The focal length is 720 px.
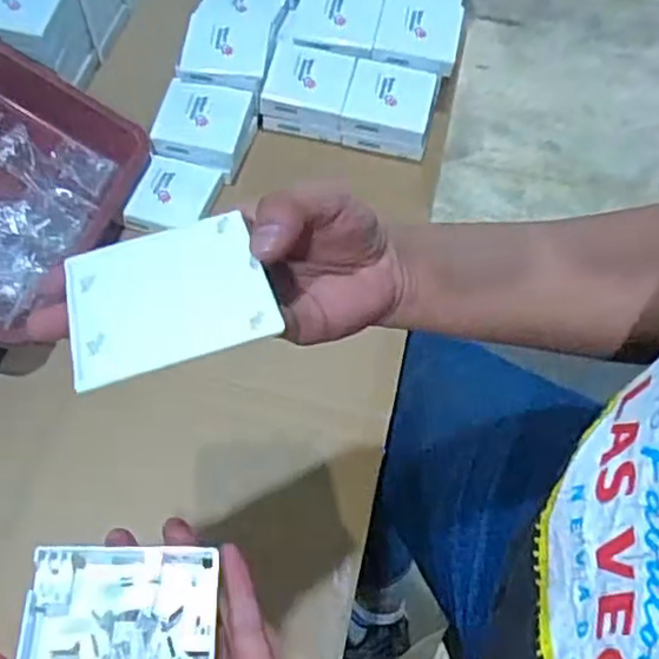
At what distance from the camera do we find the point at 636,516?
293 mm

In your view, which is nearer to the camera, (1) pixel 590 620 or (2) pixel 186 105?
(1) pixel 590 620

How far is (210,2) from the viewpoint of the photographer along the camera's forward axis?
766mm

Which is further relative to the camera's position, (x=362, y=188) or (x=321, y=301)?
(x=362, y=188)

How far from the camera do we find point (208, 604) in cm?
33.1

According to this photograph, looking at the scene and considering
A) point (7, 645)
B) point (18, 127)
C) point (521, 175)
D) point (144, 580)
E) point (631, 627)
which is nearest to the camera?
point (631, 627)

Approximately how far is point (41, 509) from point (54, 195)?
29.1 cm

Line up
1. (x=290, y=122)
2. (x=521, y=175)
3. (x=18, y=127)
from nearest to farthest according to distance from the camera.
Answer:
(x=18, y=127) < (x=290, y=122) < (x=521, y=175)

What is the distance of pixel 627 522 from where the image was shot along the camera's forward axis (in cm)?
29.7

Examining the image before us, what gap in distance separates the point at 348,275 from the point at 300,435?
257 mm

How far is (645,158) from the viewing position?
6.002 ft

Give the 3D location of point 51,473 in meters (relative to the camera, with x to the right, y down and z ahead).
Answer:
(-0.231, 0.119, 0.575)

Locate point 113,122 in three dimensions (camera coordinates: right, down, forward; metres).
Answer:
(-0.206, -0.197, 0.674)

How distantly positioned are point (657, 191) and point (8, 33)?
1568mm

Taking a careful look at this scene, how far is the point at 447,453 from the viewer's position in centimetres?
61.7

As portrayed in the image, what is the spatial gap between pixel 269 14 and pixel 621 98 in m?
1.400

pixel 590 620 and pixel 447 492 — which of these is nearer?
pixel 590 620

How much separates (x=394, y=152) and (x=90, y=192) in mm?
314

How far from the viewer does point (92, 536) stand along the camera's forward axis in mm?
595

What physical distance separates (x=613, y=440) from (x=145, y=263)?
8.87 inches

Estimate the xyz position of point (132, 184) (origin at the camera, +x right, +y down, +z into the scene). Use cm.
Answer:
(-19.4, -14.2, 69.3)

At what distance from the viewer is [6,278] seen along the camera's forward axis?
61.1 cm

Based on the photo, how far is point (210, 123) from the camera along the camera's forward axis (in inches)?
27.80
